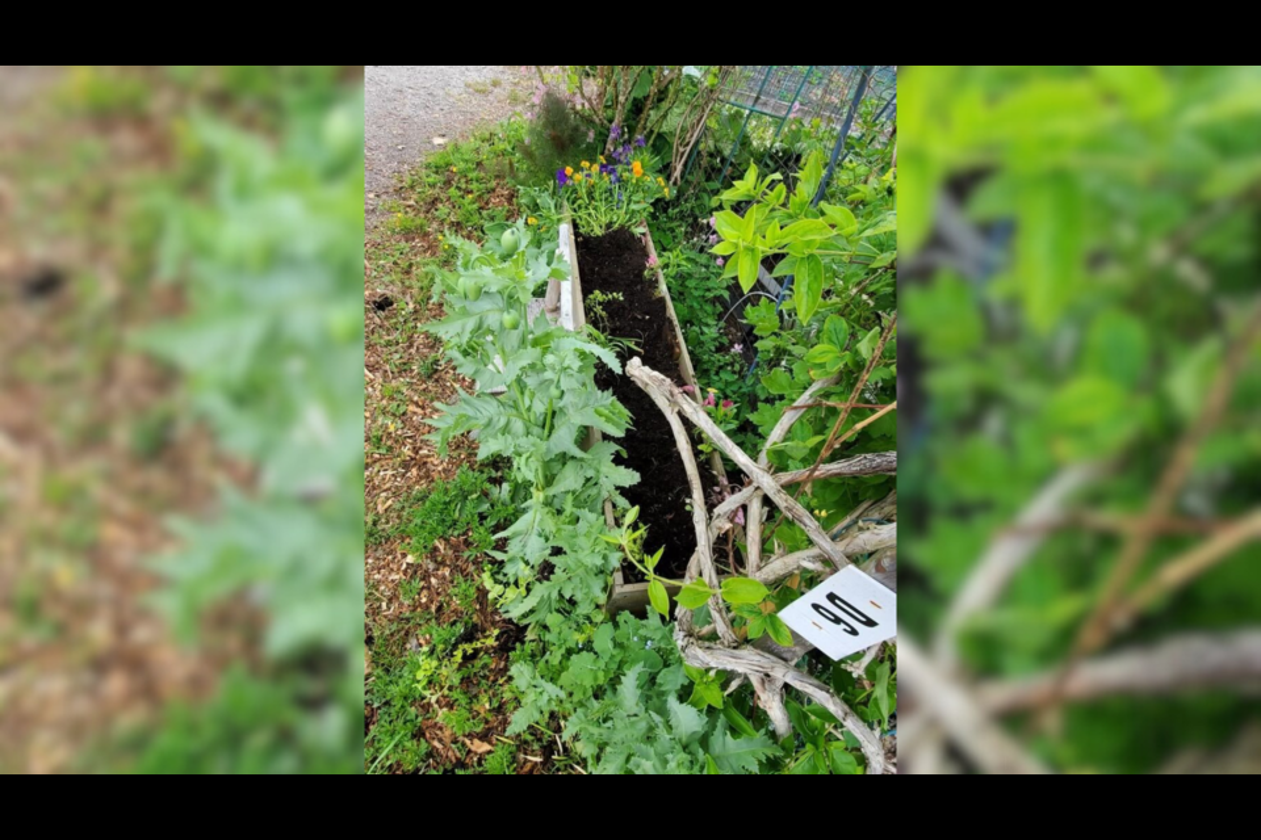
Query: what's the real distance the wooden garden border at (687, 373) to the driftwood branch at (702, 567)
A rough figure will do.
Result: about 0.9 m
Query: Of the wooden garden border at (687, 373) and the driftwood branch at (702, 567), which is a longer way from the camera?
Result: the wooden garden border
